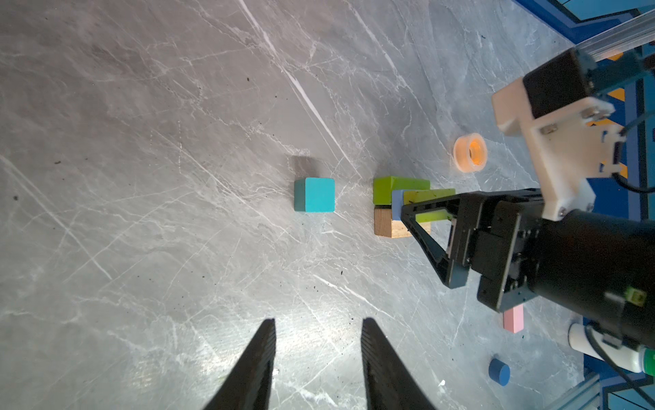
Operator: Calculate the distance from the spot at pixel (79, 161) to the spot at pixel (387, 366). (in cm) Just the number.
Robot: 22.6
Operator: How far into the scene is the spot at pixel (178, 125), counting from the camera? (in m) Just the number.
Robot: 0.190
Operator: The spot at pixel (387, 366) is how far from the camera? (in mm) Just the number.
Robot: 68
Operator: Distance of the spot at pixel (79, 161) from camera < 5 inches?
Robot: Nope
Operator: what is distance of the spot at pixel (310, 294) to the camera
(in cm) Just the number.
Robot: 23.7
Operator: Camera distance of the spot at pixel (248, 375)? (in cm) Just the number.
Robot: 6.5
